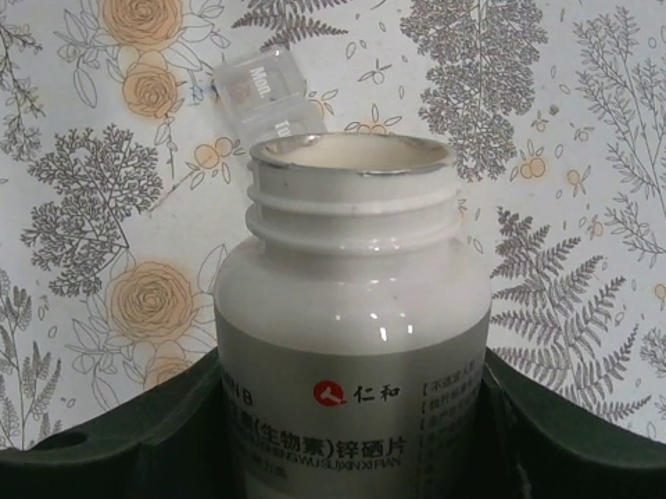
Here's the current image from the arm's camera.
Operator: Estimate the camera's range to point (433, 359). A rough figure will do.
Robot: Roughly 82 millimeters from the viewpoint.
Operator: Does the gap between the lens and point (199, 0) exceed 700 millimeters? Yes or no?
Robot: no
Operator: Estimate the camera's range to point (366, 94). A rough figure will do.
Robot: 299 millimeters.
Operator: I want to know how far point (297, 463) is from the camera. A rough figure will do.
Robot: 88 millimeters, roughly.
